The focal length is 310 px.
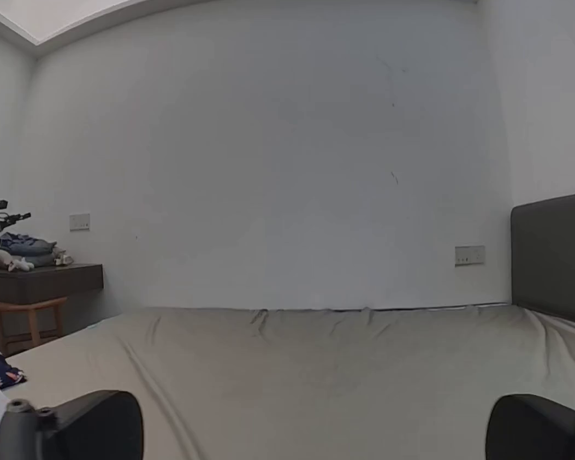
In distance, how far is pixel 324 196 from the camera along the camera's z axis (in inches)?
57.70

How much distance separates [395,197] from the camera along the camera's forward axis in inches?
56.21

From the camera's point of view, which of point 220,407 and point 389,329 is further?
point 389,329

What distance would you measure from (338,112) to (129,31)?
1516 mm

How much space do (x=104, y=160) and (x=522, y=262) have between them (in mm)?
2298

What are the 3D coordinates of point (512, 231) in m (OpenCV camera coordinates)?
(1.126, -0.004, 1.293)

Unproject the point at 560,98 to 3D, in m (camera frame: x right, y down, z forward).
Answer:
(1.129, -0.579, 0.891)

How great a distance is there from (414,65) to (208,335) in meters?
1.642

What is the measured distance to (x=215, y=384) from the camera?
68.0cm

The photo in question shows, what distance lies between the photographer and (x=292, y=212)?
1479 millimetres

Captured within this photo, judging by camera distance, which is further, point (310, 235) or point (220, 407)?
point (310, 235)

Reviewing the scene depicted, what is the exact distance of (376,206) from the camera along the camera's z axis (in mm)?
1436

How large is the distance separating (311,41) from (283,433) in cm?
173.4

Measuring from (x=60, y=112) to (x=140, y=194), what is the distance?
972 millimetres

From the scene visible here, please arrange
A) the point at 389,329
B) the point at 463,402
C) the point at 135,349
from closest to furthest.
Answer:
the point at 463,402 → the point at 135,349 → the point at 389,329

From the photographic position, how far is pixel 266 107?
1.513 m

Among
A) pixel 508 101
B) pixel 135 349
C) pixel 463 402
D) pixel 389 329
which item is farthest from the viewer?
pixel 508 101

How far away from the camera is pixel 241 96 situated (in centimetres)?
152.9

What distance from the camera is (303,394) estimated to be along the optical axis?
2.075 feet

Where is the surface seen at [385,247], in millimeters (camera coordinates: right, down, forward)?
(465, 83, 1424)

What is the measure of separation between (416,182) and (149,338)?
1.355 metres

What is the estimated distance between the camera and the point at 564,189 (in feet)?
3.082
